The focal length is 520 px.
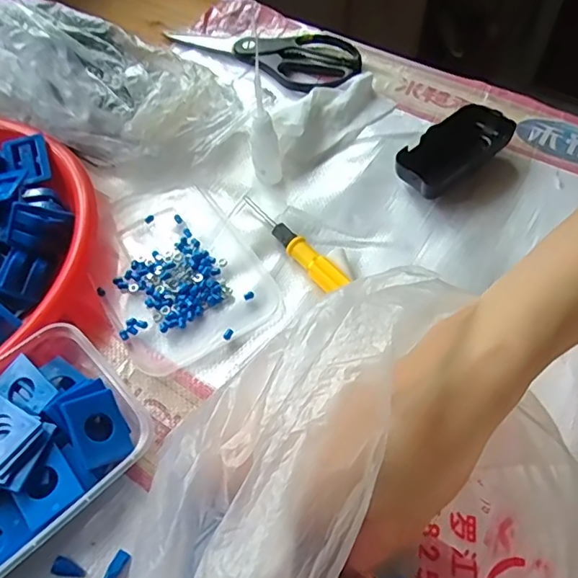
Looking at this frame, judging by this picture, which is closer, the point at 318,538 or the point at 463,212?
the point at 318,538

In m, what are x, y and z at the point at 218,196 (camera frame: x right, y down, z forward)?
(-0.061, -0.080, 0.454)

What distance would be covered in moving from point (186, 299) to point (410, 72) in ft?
1.127

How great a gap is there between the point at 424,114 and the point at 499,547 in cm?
38.5

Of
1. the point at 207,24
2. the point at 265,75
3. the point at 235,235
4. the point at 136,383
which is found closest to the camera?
the point at 136,383

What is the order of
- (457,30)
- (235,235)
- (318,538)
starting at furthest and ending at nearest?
(457,30), (235,235), (318,538)

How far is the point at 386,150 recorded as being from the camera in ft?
1.547

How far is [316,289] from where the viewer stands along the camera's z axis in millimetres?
398

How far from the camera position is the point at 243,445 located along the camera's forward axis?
206 millimetres

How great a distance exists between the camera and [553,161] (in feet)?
1.513

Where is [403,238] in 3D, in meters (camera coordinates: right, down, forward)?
(0.091, -0.040, 0.419)

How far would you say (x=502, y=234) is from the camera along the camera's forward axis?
0.419 m

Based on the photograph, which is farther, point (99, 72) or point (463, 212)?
point (99, 72)

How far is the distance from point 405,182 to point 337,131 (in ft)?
0.295

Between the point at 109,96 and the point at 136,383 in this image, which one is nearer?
the point at 136,383

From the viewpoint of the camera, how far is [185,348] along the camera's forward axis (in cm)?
37.3

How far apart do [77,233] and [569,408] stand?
368 millimetres

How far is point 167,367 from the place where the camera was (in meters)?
0.364

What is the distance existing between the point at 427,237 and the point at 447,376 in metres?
0.219

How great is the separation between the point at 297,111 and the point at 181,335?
0.755 feet

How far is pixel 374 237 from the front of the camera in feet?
1.386

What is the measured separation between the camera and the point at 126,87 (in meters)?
0.453

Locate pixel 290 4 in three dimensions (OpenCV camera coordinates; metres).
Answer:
(0.003, -0.785, 1.449)
